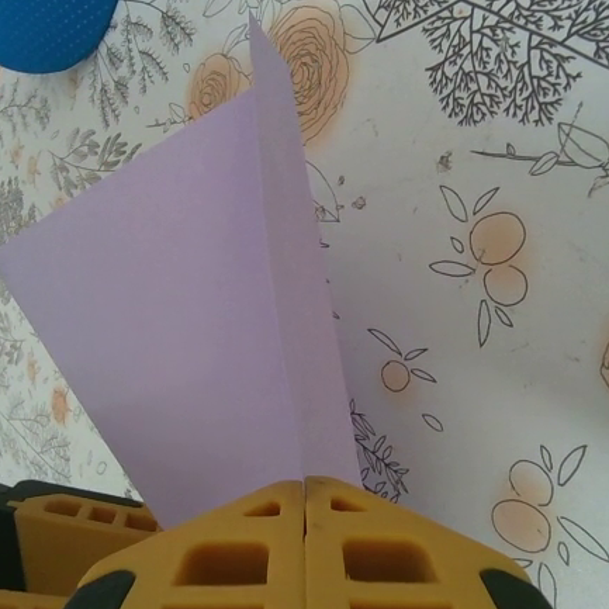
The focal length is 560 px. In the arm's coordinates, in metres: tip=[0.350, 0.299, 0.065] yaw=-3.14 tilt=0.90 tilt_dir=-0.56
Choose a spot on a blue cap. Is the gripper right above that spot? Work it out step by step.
Blue cap: at (41, 11)
Where the gripper would land: (462, 449)
Gap right in the image: about -0.193 m
Gap up in the image: about 0.160 m
Image right, in the arm's axes = (cos(yaw), sin(yaw)) = (cos(-3.14), sin(-3.14)) = (-1.000, -0.002)
Image up, in the arm's axes = (-sin(yaw), cos(yaw)) = (0.002, -1.000)
Move = gap right * image right + gap up * image up = -0.193 * (-1.000, -0.002) + 0.160 * (0.002, -1.000) = (0.193, -0.160) m
Goal = tip + move = (0.350, 0.299) + (0.193, -0.160) = (0.543, 0.139) m
Distance to move = sqrt(0.193^2 + (-0.160)^2) = 0.251 m
Lined up (within 0.02 m)? 0.251 >= 0.02, so no
